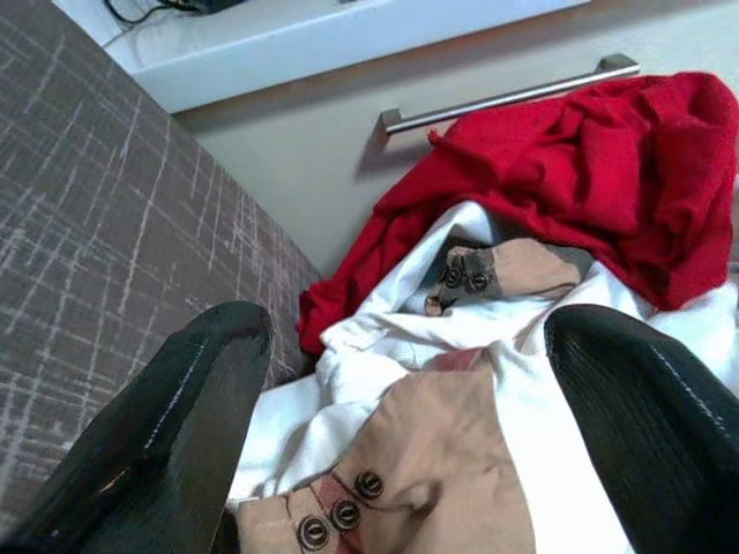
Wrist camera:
Input: What's the z-distance of point <365, 503> from the camera?
[A] 79 millimeters [B] 323 millimeters [C] 159 millimeters [D] 39 millimeters
Output: [C]
Input: Is point <531, 439> nearer the camera than point <687, 136> is?
[A] Yes [B] No
Output: [A]
Input: Quick one: point <497, 83> or point <699, 418>, which is farther out from the camera?
[A] point <497, 83> [B] point <699, 418>
Output: [A]
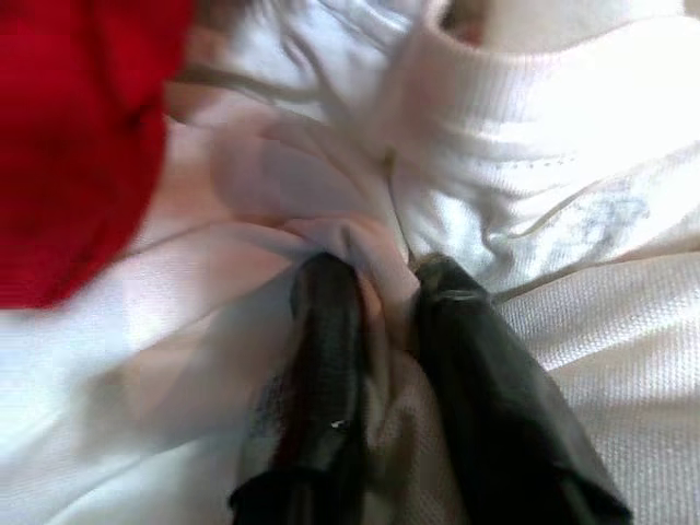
Input: What's the z-distance of point <189, 233> from the camera?
[A] 62 millimeters [B] 99 millimeters
Output: [B]
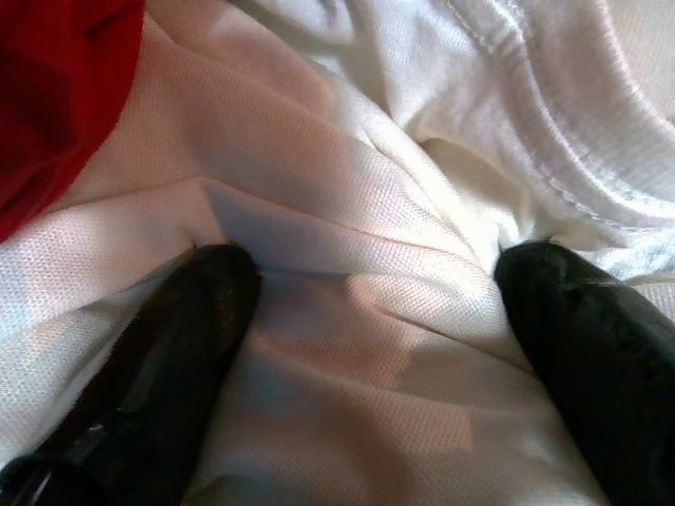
Input: What's the z-distance of point <205, 380> from the camera?
[A] 73 millimeters [B] 199 millimeters [C] 121 millimeters [D] 45 millimeters
Output: [A]
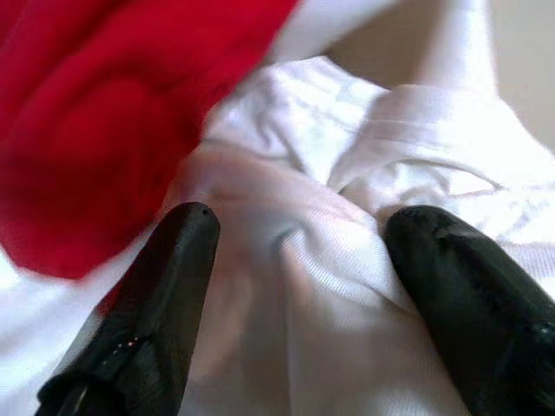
Input: What's the z-distance of point <350, 112> from the camera?
[A] 128 millimeters [B] 60 millimeters [C] 578 millimeters [D] 272 millimeters
Output: [A]
